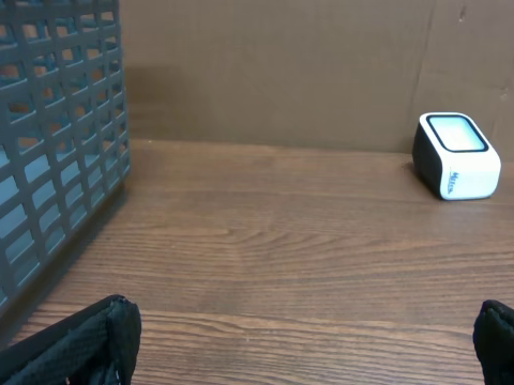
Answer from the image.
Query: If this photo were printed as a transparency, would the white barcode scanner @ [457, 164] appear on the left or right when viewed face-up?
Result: right
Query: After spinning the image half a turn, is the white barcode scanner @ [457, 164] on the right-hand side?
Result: no
